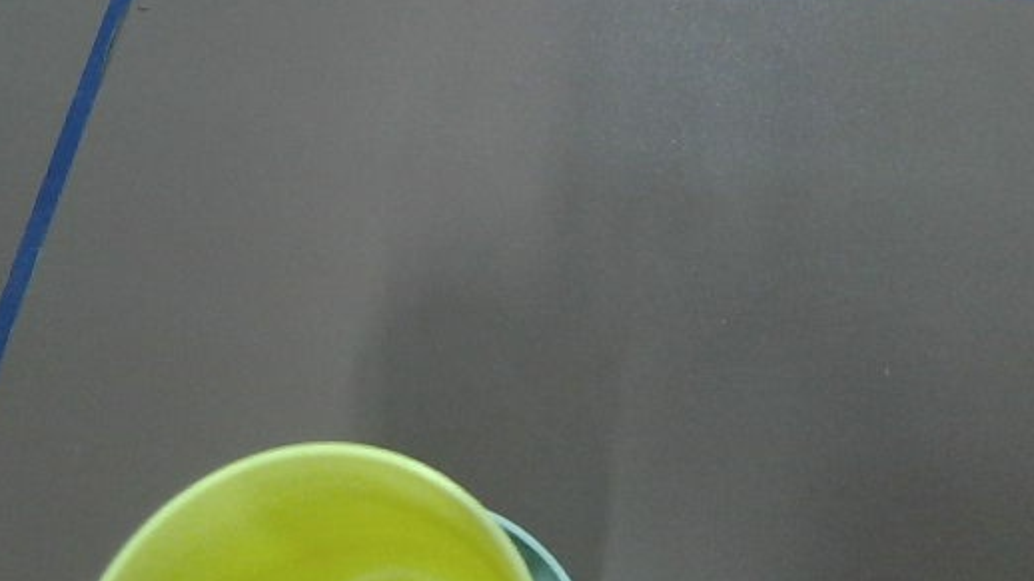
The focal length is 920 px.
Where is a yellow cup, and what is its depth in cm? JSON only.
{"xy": [312, 544], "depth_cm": 20.7}
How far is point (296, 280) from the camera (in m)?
0.332
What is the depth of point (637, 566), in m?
0.280
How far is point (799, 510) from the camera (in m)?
0.277
